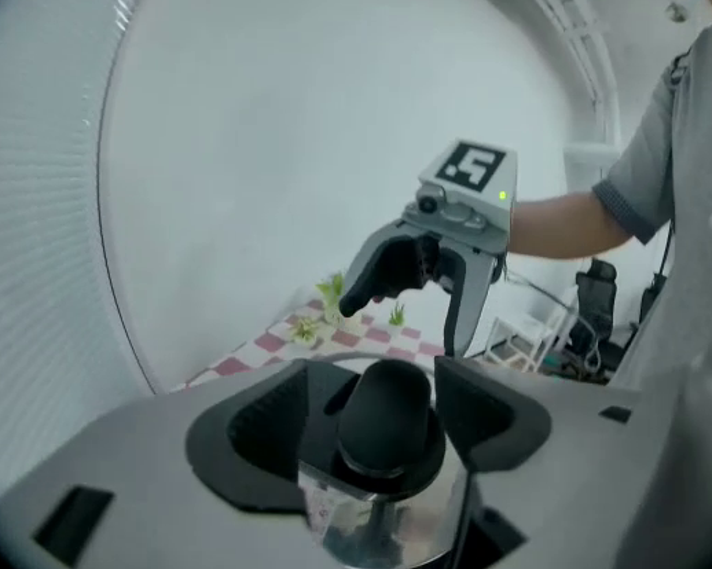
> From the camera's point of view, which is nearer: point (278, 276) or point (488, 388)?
Point (488, 388) is closer.
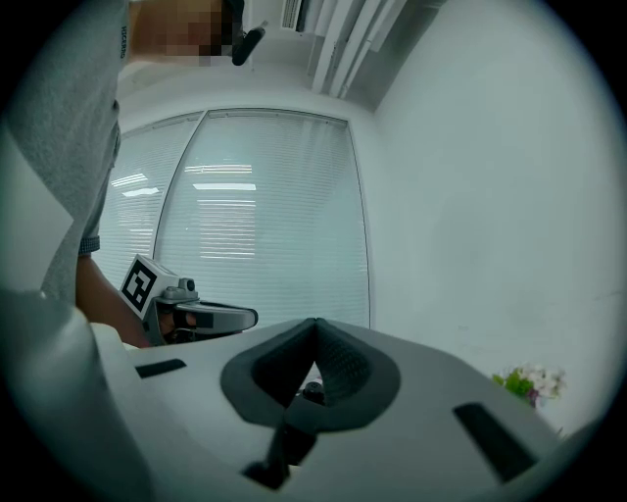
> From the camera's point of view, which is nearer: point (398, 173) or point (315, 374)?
Point (315, 374) is closer.
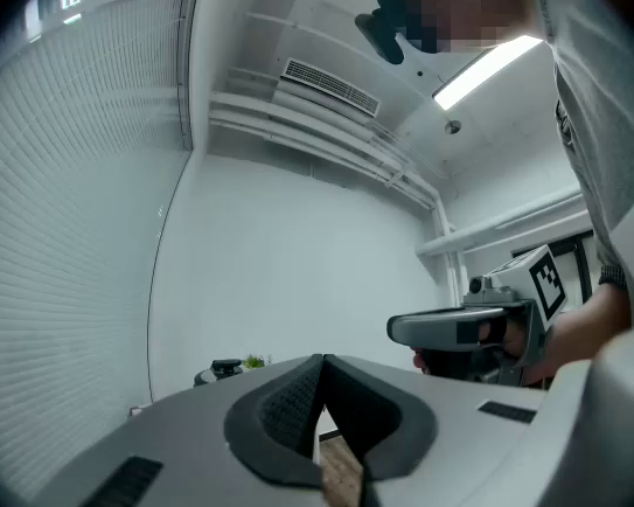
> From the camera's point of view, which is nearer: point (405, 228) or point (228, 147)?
Point (228, 147) is closer.
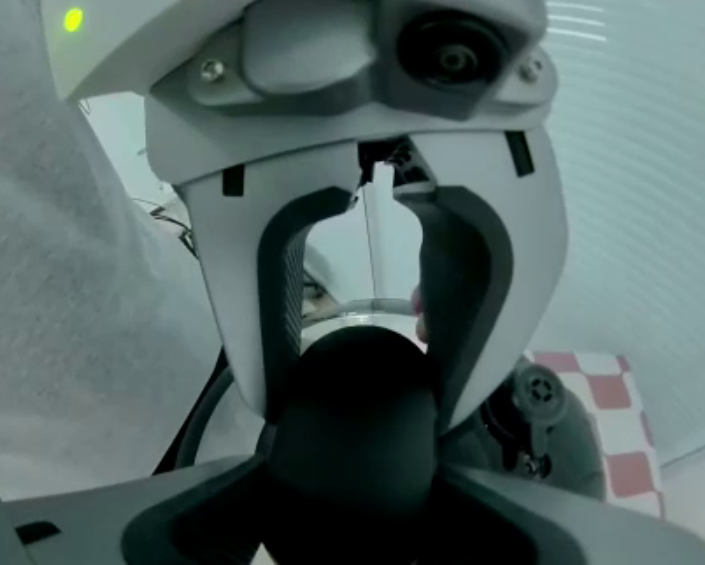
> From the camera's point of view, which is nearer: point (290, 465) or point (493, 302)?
Point (290, 465) is closer.
